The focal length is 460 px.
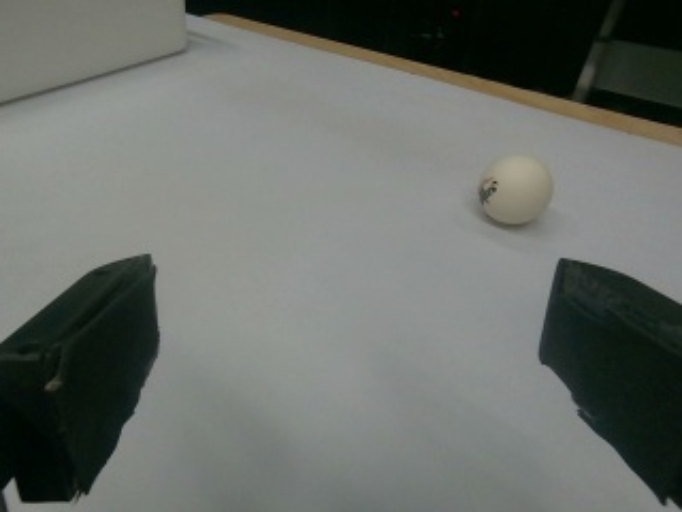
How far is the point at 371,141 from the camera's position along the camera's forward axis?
0.361m

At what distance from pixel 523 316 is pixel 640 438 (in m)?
0.164

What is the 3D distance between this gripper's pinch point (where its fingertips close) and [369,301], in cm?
12.1

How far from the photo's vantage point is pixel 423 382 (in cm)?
19.8

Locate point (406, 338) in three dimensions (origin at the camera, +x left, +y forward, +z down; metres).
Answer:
(-0.029, 0.216, 0.038)

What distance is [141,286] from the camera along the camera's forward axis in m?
0.080

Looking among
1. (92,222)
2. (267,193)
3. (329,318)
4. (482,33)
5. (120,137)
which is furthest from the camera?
(482,33)

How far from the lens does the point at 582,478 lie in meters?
0.174

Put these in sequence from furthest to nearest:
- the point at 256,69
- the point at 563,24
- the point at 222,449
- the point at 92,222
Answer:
the point at 563,24 > the point at 256,69 > the point at 92,222 > the point at 222,449

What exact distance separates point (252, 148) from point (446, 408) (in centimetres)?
23.3

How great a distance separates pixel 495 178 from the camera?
0.270 metres

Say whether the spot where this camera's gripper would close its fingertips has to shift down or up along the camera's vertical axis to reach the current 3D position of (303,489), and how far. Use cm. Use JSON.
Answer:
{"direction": "down", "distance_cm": 7.5}

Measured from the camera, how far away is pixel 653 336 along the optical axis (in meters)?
0.071

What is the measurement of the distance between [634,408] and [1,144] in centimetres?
40.2

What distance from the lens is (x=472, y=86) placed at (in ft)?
1.702

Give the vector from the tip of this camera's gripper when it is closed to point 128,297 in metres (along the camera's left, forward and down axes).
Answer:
(0.035, -0.037, 0.001)

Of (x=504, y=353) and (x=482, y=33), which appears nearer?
(x=504, y=353)

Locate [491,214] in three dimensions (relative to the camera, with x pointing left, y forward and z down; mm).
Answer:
(-87, 280, -24)

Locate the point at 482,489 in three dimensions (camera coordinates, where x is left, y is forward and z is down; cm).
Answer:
(-4.9, 16.7, 8.2)

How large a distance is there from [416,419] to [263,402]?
6.1 cm

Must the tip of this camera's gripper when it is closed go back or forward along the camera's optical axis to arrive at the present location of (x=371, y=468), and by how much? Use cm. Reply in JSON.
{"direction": "forward", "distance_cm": 5.6}

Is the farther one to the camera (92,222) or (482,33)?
(482,33)

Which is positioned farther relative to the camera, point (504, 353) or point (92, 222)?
point (92, 222)

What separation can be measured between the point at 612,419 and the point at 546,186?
0.211m

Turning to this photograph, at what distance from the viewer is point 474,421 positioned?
7.36 inches

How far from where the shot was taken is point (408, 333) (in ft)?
0.714

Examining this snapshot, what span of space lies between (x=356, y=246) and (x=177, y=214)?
110 mm
